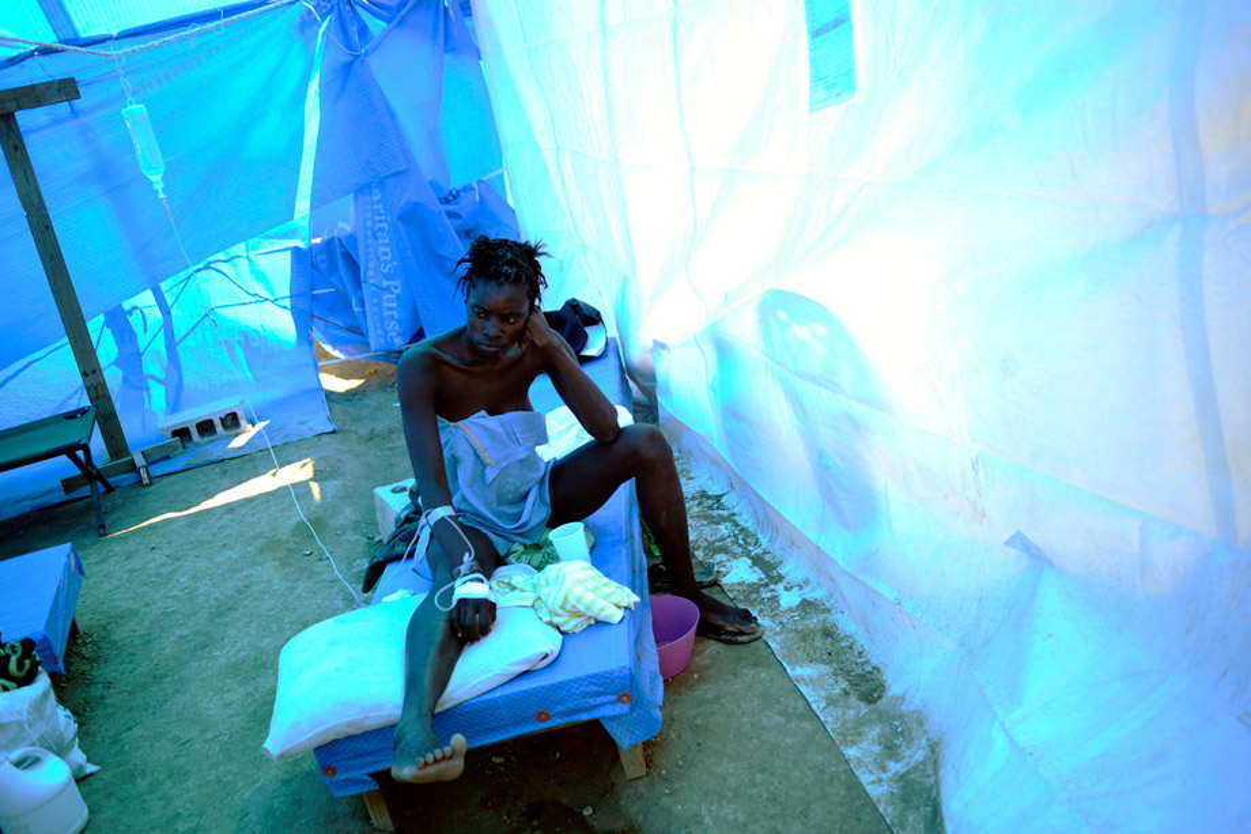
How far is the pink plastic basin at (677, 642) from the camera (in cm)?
270.9
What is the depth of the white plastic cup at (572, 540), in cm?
258.2
